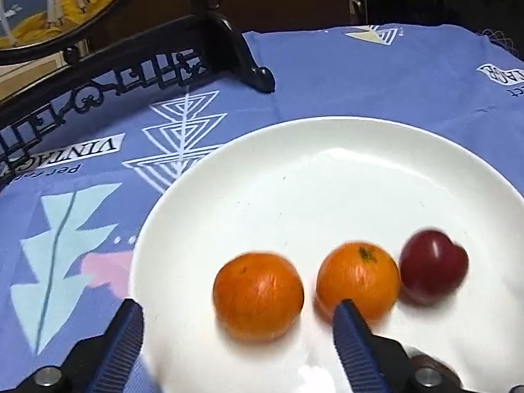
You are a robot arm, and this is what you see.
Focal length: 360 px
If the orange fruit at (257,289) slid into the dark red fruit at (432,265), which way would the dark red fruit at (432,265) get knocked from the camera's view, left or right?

Right

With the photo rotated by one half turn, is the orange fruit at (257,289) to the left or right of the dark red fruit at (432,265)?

Right

